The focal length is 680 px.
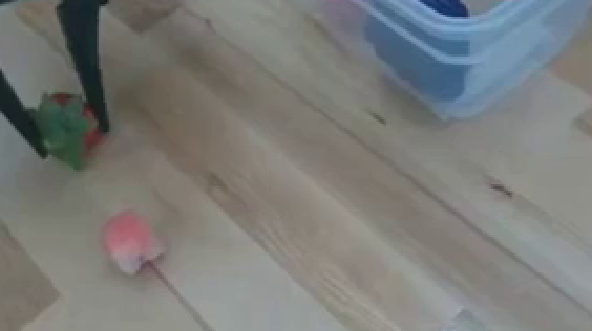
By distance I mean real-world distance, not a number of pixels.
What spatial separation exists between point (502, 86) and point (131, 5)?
0.242 meters

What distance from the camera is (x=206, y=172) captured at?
366 mm

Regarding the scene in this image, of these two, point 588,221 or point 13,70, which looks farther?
point 13,70

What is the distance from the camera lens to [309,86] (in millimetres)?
387

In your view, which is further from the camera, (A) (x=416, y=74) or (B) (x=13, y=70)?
(B) (x=13, y=70)

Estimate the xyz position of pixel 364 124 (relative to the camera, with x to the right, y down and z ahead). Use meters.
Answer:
(0.036, -0.021, 0.366)

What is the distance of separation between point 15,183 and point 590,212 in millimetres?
302

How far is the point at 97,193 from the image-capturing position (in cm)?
37.1

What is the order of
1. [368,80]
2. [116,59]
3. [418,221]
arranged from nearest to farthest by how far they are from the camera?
[418,221]
[368,80]
[116,59]

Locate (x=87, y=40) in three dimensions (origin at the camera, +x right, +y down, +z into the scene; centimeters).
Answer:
(-10.9, -6.4, 37.2)

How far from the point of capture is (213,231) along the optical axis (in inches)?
13.55

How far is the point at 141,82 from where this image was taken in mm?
413

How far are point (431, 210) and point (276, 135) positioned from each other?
95 millimetres

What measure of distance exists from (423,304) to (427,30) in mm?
118

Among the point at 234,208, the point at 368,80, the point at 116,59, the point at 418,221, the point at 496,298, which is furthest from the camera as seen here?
the point at 116,59

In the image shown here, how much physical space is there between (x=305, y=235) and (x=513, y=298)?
0.335 feet

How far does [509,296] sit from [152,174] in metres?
0.195

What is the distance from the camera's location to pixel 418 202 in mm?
332

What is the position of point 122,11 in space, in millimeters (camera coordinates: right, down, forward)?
(-110, -97, 452)

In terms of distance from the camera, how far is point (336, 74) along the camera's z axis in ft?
1.275

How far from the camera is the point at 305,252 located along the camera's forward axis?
0.327 metres

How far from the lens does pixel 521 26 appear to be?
295 mm

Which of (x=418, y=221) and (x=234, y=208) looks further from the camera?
(x=234, y=208)
